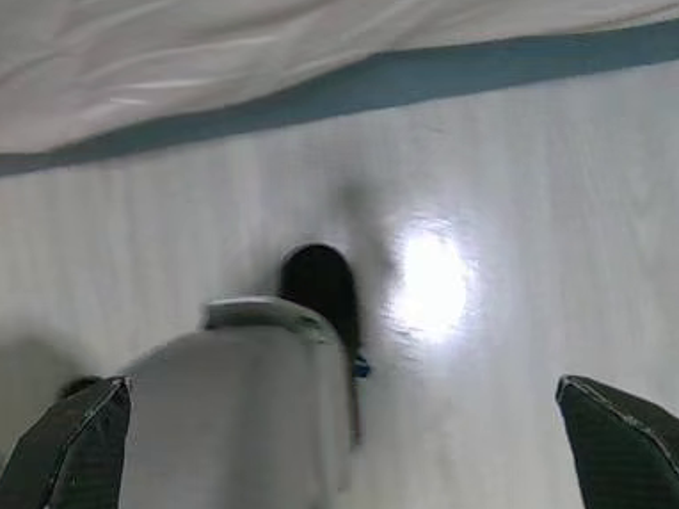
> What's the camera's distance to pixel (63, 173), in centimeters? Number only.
65.5
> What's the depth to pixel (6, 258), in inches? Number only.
26.0
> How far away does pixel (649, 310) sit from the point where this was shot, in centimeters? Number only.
64.4
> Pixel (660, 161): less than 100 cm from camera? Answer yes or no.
yes
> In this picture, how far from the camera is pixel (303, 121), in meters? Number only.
0.646
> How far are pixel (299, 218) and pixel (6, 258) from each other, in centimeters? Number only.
27.9
